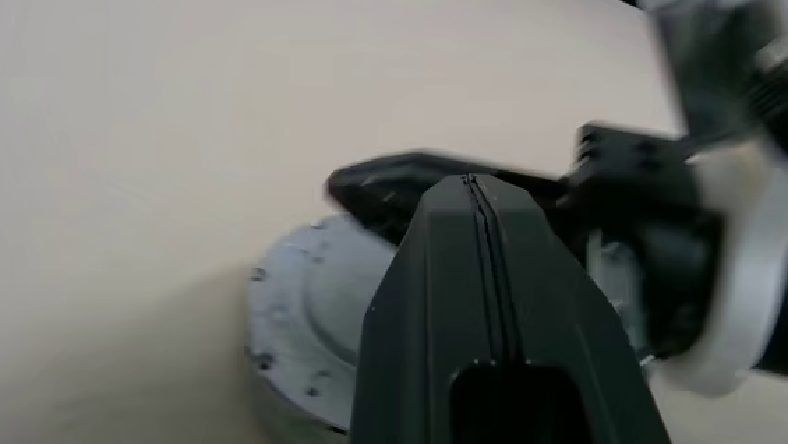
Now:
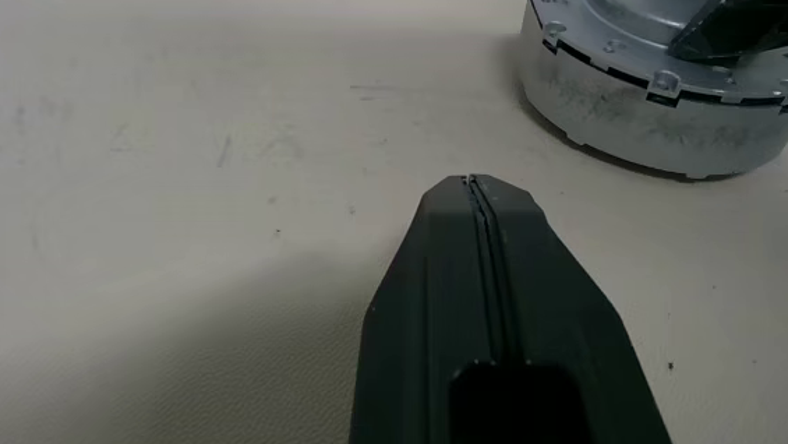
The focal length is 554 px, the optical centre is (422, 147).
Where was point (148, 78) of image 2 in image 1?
out of view
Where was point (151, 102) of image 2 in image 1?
out of view
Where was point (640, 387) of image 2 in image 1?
on the gripper
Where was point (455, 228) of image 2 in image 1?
on the gripper
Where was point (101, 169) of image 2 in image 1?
out of view
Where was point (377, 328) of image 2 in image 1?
on the gripper
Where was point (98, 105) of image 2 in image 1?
out of view
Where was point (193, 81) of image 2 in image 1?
out of view
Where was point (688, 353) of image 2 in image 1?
out of view
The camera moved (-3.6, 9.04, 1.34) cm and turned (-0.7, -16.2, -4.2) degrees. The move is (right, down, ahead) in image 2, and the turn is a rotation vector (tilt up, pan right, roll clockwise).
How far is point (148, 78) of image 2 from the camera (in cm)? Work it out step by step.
Same point in image 1: out of view, so can't triangulate
Depth by eye ≈ 16.6 cm
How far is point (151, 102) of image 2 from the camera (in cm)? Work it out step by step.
Same point in image 1: out of view, so can't triangulate
Depth by eye ≈ 15.7 cm
